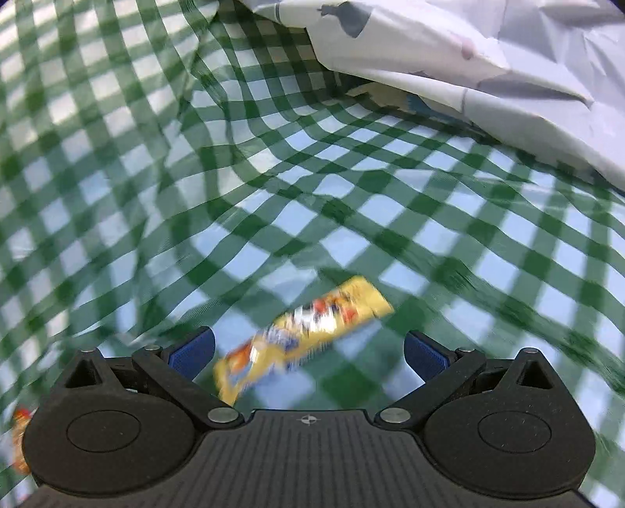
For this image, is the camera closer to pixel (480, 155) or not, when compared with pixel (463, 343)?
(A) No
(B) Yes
A

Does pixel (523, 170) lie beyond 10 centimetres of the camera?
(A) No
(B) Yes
B

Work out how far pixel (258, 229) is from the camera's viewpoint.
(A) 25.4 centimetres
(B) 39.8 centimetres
A

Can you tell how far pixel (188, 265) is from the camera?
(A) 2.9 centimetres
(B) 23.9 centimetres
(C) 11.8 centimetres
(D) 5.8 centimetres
B

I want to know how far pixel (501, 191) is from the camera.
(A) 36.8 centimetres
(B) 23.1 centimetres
B

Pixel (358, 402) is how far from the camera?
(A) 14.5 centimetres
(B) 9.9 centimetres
A

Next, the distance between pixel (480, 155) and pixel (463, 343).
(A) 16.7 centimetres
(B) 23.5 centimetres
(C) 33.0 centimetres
B

